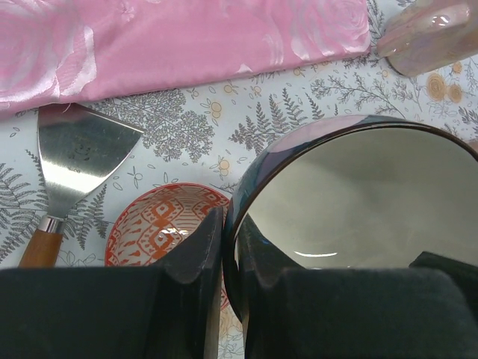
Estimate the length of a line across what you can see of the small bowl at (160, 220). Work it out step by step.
Actual span: about 9.4 cm
Edges: (104, 263), (202, 185)
Span in the image = sqrt((202 - 104)^2 + (263 - 185)^2) = 125 px
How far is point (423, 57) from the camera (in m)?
0.345
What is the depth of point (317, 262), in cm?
16.1
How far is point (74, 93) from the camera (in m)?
0.234
